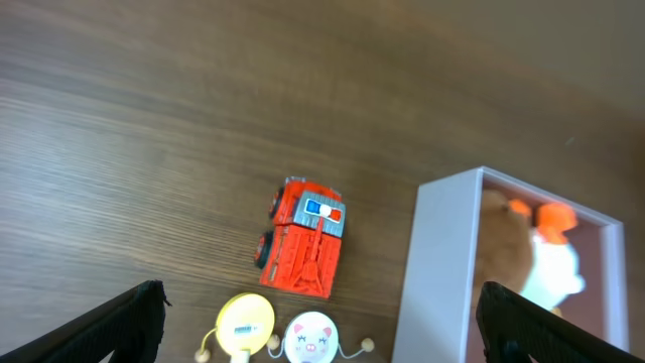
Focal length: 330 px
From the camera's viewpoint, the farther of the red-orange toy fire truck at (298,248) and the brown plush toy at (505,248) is the brown plush toy.
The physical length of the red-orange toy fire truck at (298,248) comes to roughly 3.4 in.
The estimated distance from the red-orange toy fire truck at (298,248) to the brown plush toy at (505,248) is 7.1 in.
